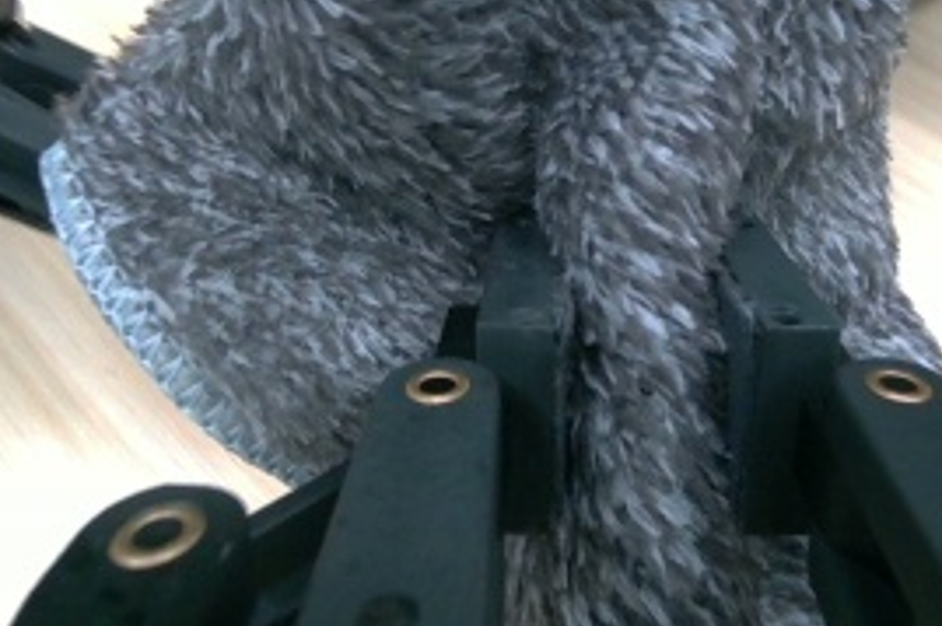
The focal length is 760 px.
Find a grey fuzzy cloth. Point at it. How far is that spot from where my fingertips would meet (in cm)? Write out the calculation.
Where the fingertips would meet: at (619, 260), depth ≈ 11.2 cm
Grey fuzzy cloth: at (530, 1), depth ≈ 9.2 cm
Ahead = object depth - fingertip depth = 9.2 - 11.2 = -2.0 cm
Right of the fingertips ≈ -1.2 cm
Down from the fingertips ≈ -3.2 cm
Distance = √(ahead² + right² + down²) = √((-2.0)² + (-1.2)² + (-3.2)²) = 4.0 cm
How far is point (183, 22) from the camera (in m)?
0.092
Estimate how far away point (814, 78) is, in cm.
9.3
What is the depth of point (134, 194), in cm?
9.7
